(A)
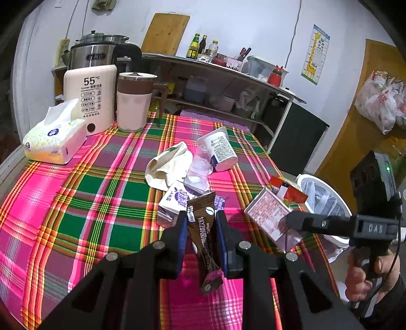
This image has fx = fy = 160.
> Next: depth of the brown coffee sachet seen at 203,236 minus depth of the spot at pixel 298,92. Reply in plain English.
Close to -40.4 inches.
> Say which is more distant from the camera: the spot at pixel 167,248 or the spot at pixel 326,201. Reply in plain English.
The more distant is the spot at pixel 326,201.
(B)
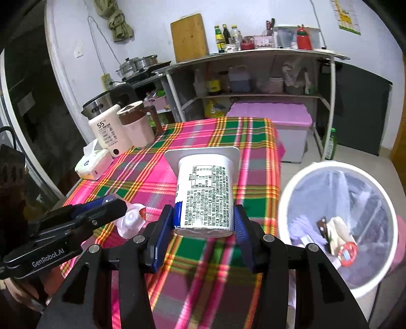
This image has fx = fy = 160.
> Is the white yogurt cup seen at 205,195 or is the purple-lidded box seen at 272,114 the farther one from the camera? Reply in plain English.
I'd go with the purple-lidded box.
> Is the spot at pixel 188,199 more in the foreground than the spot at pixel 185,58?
yes
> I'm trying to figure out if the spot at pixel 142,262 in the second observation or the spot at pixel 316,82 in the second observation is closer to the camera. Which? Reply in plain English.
Should be the spot at pixel 142,262 in the second observation.
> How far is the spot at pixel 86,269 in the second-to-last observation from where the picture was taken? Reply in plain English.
4.2 inches.
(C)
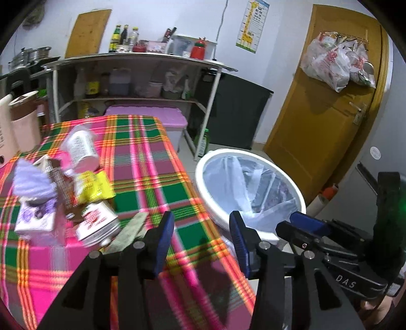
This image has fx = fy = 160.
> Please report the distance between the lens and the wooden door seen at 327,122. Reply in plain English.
That's 34.7 inches.
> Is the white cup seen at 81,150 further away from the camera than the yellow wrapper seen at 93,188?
yes
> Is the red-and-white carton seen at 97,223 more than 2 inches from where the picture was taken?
yes
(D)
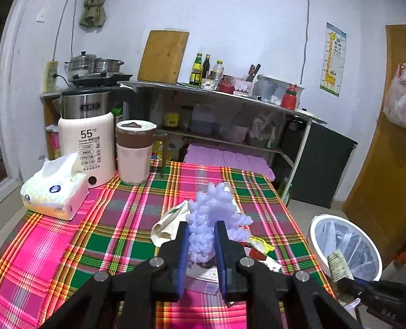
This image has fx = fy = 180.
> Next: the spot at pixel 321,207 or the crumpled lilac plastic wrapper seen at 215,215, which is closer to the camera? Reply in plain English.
The crumpled lilac plastic wrapper seen at 215,215 is closest.
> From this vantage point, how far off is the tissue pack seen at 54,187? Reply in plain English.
9.7 inches or so.
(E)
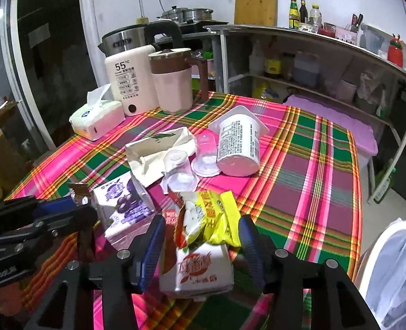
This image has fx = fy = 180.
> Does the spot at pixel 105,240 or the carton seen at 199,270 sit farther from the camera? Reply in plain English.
That's the spot at pixel 105,240.
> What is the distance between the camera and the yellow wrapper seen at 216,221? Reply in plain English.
Approximately 4.5 inches.
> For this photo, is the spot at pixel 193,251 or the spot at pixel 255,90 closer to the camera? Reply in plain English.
The spot at pixel 193,251 is closest.
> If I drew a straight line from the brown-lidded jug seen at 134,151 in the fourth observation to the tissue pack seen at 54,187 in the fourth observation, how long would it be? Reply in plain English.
About 7.2 inches.
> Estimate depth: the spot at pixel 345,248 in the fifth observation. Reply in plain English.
That's 4.9 inches.
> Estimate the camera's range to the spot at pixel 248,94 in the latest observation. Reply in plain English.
Roughly 47.4 inches from the viewpoint.
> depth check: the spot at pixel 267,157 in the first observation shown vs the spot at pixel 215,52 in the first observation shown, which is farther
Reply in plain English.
The spot at pixel 215,52 in the first observation shown is the more distant one.
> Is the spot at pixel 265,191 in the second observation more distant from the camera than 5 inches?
yes
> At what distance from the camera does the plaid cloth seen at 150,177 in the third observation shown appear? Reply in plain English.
Looks like 9.7 inches.
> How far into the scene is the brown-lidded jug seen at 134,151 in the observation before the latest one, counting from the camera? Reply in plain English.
Close to 14.3 inches.
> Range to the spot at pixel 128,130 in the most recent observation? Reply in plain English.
Estimated at 13.0 inches.
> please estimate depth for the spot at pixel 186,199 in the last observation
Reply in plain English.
The camera is 4.9 inches from the spot at pixel 186,199 in the last observation.
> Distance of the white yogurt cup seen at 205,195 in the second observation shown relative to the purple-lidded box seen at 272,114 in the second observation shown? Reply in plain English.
roughly 35.5 inches
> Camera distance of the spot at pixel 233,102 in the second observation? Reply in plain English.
Close to 46.3 inches.
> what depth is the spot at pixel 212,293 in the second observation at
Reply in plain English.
It's about 5.5 inches away.
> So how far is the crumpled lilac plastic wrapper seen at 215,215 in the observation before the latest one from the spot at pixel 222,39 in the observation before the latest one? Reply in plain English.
The distance is about 55.0 inches.
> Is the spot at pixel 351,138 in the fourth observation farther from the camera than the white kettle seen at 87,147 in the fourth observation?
yes
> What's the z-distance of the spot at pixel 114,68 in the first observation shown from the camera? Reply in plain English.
It's 10.0 inches away.
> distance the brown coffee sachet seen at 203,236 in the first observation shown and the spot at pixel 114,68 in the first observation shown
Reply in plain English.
approx 14.9 inches
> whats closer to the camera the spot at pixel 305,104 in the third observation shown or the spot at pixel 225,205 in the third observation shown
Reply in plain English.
The spot at pixel 225,205 in the third observation shown is the nearer one.
